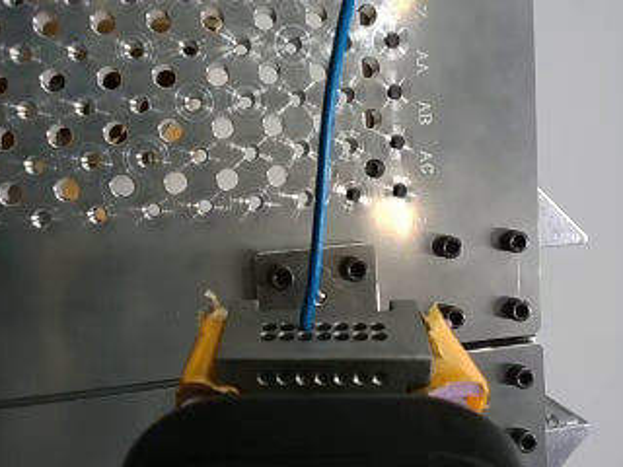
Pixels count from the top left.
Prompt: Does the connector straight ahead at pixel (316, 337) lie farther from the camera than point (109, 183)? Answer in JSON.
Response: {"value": false}

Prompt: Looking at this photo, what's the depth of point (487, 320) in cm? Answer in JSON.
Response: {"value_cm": 25.5}

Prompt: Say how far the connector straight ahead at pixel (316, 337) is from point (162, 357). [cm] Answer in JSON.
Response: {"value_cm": 14.4}

